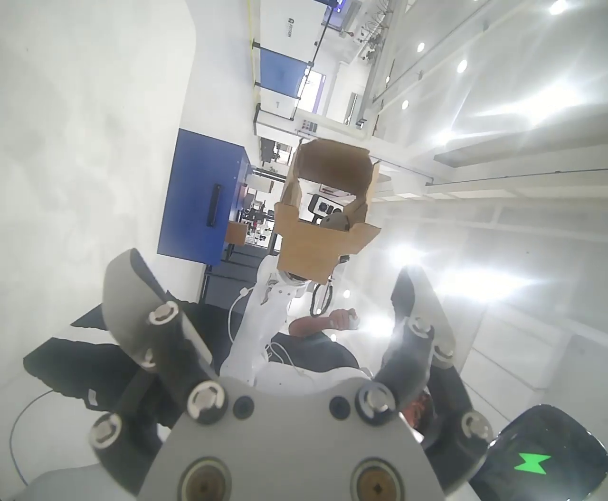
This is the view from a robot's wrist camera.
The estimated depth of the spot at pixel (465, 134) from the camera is 5.269 meters.
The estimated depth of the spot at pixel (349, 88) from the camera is 6.349 meters.
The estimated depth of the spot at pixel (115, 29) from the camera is 0.263 meters.
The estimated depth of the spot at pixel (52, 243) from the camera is 0.264 meters.
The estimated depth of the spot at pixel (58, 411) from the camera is 1.247 meters.
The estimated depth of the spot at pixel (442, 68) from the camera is 4.645 meters.
